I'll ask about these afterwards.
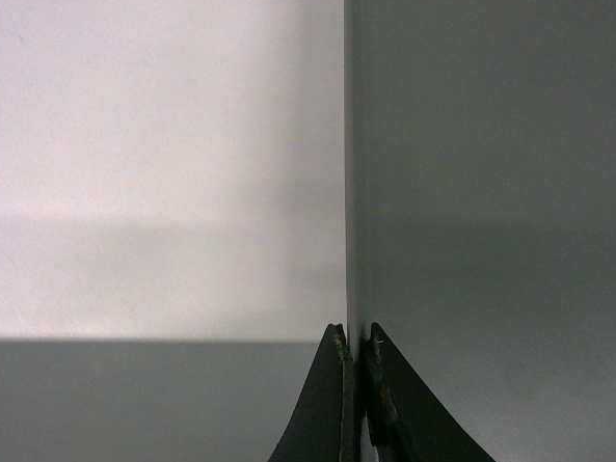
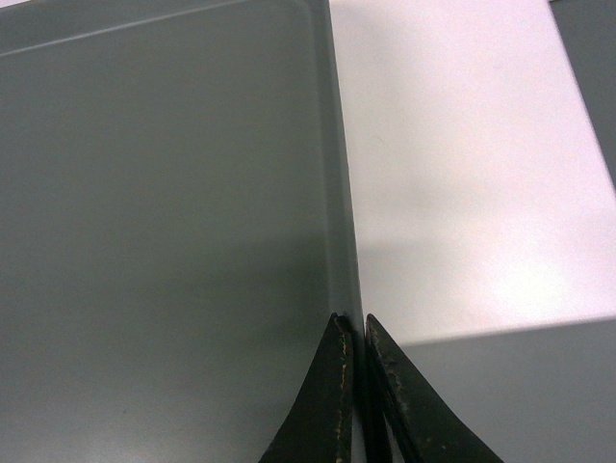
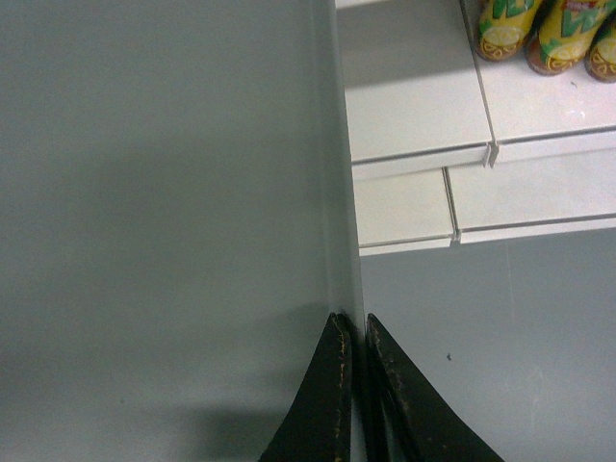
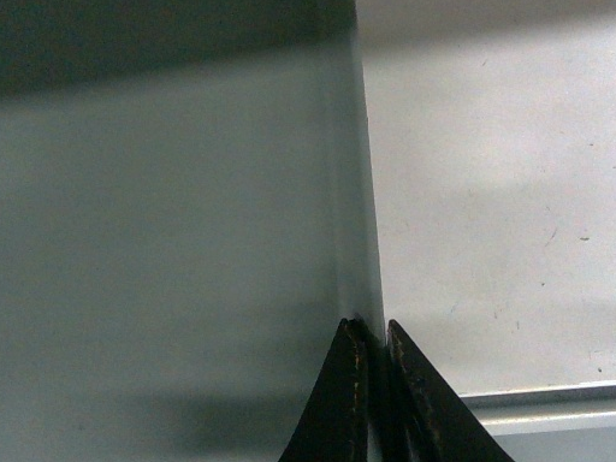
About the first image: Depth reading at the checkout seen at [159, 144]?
about 19.6cm

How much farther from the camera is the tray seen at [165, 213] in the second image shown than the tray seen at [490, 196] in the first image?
2.1cm

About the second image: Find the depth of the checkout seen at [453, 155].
about 18.6cm

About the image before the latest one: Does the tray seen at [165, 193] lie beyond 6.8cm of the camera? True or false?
true

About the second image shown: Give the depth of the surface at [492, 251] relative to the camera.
about 16.9cm

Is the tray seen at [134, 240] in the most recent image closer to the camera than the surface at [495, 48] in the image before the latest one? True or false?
true

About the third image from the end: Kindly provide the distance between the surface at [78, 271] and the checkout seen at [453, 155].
about 16.5cm

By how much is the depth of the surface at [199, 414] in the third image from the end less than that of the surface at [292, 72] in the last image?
2.1cm

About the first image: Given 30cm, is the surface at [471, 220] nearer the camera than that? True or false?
true

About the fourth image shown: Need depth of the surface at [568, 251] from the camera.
about 14.9cm

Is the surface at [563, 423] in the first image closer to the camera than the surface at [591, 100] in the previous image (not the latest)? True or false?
true

